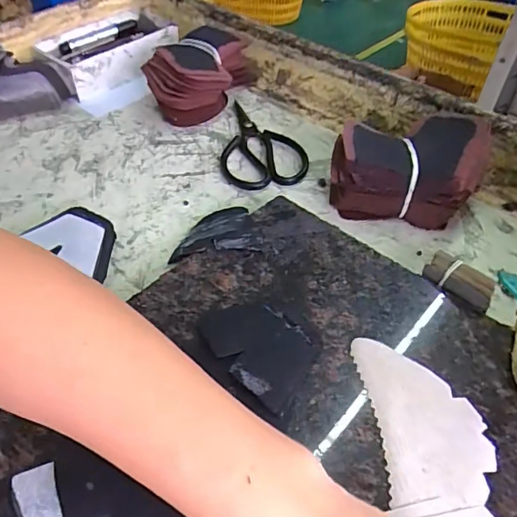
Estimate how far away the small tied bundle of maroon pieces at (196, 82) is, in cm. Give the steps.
Edge pixels: (151, 91), (244, 45)
True size ≈ 13.8 cm
Size in the image = sqrt((244 - 151)^2 + (91 - 45)^2) = 104 px
Focal length ≈ 470 px
Depth = focal length * true size / size in the image = 470 * 13.8 / 104 = 62.4 cm
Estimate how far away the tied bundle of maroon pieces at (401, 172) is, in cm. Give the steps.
Edge pixels: (330, 165), (488, 165)
True size ≈ 16.5 cm
Size in the image = 488 - 330 = 158 px
Depth = focal length * true size / size in the image = 470 * 16.5 / 158 = 49.1 cm
